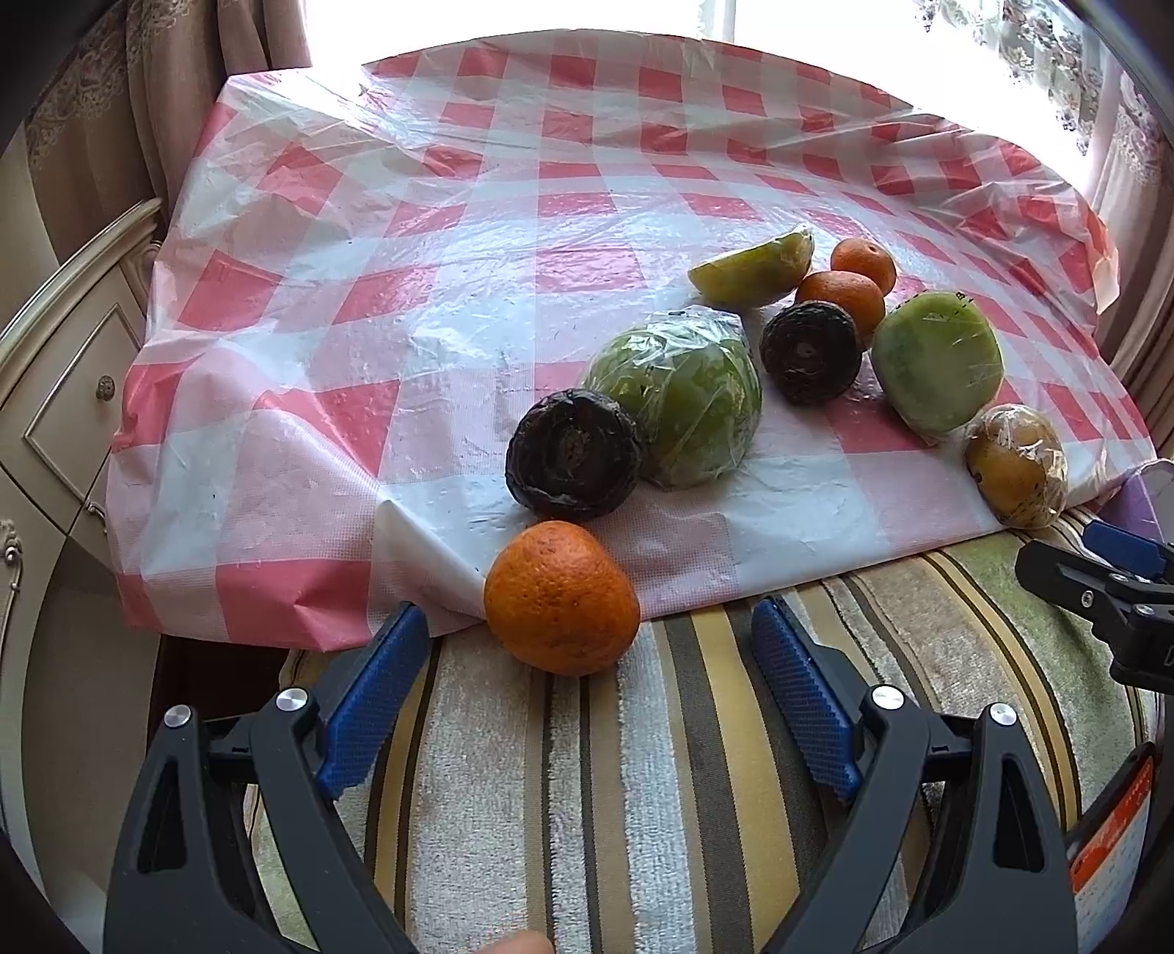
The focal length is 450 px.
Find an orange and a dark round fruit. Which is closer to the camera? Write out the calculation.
Orange: at (560, 604), depth ~ 9.1 cm
Dark round fruit: at (572, 459), depth ~ 12.2 cm
Compare the depths: 9.1 < 12.2
Closer: orange
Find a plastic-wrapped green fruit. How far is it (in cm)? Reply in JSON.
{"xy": [935, 349], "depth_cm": 13.7}
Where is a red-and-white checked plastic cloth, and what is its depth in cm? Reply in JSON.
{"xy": [401, 249], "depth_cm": 25.3}
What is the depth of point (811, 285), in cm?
16.8
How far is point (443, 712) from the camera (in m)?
0.100
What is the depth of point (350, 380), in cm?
17.6
